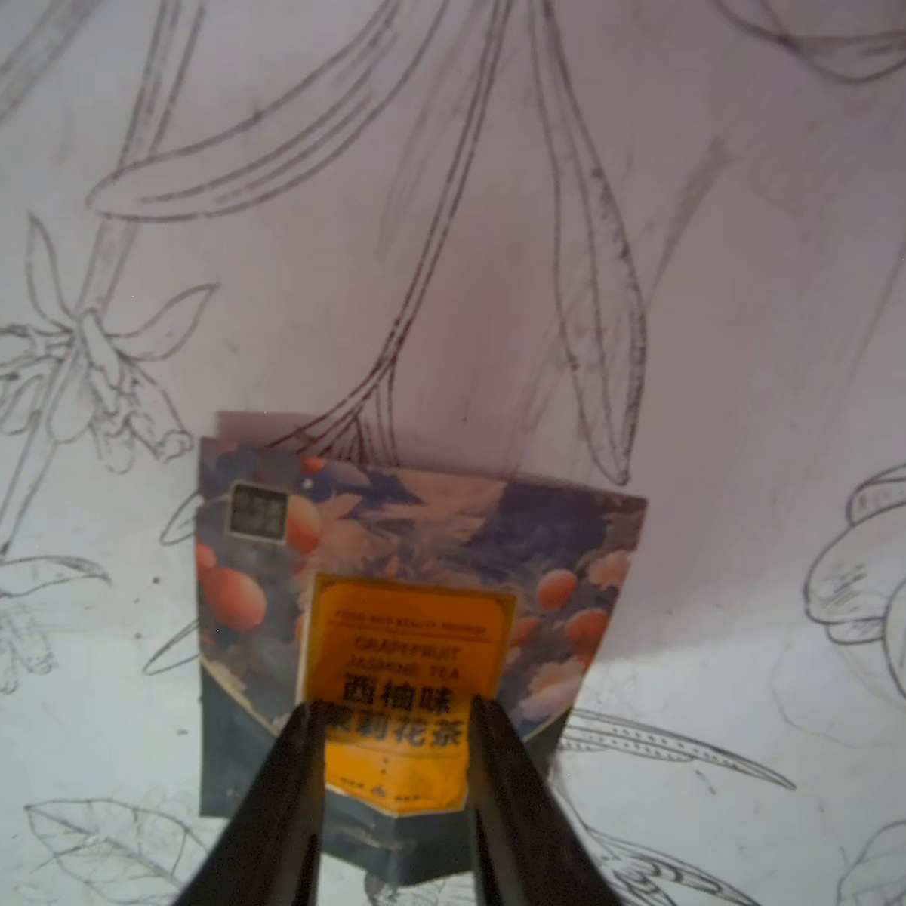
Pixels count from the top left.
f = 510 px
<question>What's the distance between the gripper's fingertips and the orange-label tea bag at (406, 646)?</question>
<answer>Roughly 19 millimeters.</answer>
